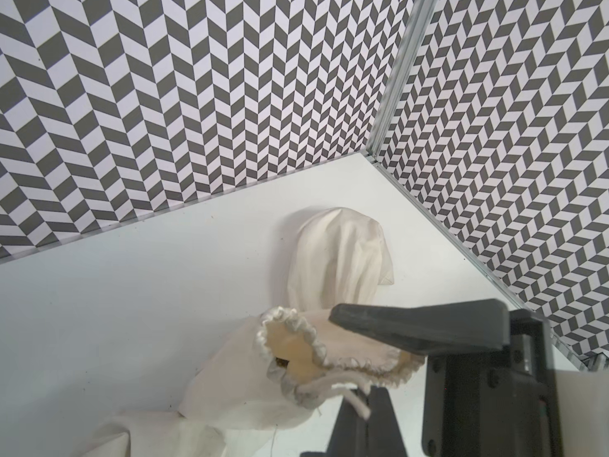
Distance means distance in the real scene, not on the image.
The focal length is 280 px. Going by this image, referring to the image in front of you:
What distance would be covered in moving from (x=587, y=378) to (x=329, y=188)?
578 mm

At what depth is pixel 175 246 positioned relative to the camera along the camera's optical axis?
1.601 ft

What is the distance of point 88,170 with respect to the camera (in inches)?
16.42

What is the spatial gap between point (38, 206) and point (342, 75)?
0.53 metres

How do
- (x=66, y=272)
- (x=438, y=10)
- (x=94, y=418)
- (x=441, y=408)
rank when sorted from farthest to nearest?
(x=438, y=10), (x=66, y=272), (x=94, y=418), (x=441, y=408)

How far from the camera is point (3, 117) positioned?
0.33 m

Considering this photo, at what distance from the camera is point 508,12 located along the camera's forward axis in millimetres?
449

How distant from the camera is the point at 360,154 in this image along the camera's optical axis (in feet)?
2.44

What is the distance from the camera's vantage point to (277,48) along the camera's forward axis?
44.1 centimetres

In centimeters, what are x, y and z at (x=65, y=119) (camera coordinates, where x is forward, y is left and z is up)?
(36.2, 28.2, 12.2)

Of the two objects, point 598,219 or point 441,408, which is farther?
point 598,219

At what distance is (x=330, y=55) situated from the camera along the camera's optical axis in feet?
1.67

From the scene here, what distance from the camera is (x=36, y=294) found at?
16.07 inches

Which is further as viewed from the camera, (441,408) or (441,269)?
(441,269)

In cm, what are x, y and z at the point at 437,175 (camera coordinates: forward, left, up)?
(66.9, -33.8, 12.4)

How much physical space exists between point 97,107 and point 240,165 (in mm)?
235

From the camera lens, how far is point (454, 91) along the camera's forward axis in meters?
0.57

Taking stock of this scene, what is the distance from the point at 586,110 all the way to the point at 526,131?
88 mm

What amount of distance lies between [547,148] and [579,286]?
273 millimetres

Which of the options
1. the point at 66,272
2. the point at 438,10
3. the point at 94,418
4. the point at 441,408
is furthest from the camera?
the point at 438,10

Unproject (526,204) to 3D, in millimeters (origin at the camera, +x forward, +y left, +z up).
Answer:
(534, -464, 47)

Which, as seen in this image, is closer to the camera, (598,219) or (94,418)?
(94,418)

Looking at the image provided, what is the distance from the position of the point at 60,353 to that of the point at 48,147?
0.769ft
